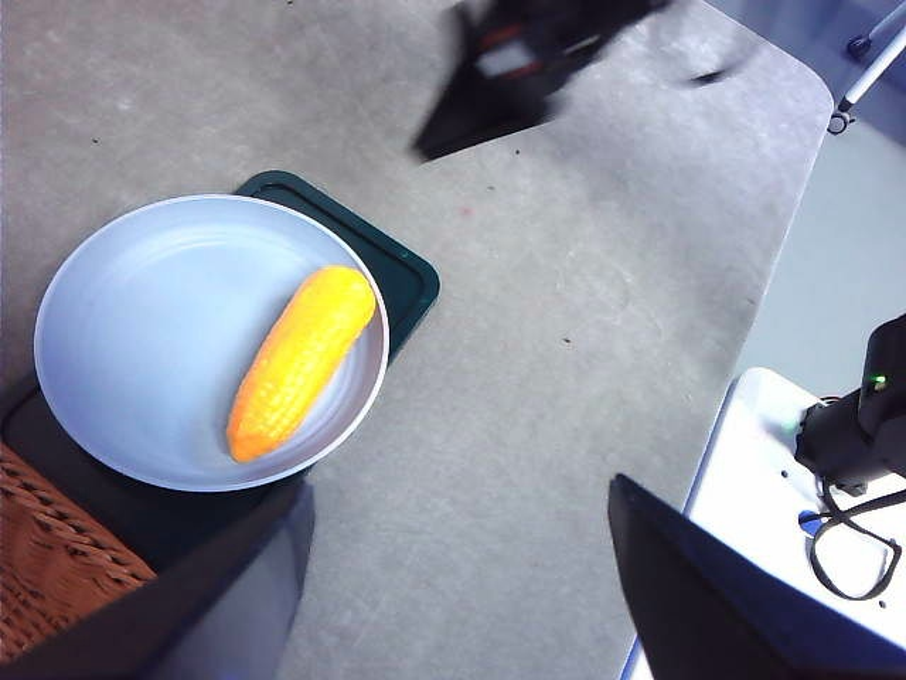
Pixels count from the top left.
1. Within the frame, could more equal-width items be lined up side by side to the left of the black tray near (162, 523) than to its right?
No.
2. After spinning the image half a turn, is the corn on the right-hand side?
Yes.
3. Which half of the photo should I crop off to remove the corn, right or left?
Left.
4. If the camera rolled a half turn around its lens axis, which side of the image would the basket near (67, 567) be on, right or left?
Right.
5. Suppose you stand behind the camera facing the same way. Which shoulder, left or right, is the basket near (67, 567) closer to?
Left.
